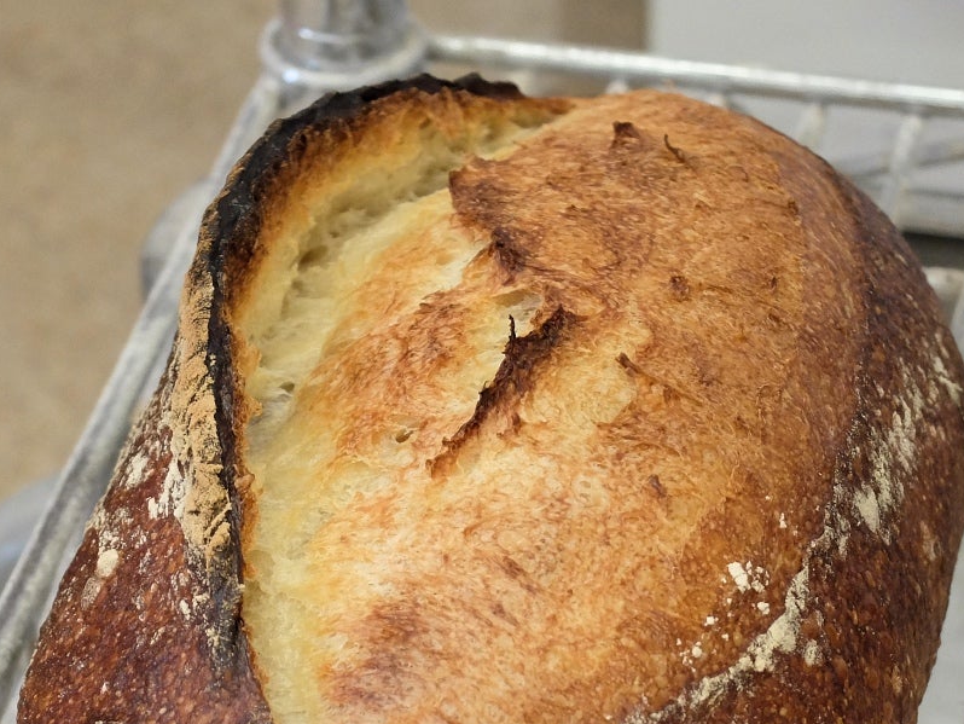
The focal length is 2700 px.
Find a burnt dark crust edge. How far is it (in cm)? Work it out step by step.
Position in the image: (232, 261)
Opposite edges: (219, 671), (327, 96)
Span in pixels = √((327 - 219)² + (671 - 96)²) = 585 px
Actual span ≈ 13.0 cm
Depth = focal length × actual span / span in pixels = 2700 × 13.0 / 585 = 60.0 cm
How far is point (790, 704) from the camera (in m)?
0.564
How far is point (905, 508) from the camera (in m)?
0.608
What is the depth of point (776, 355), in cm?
59.4
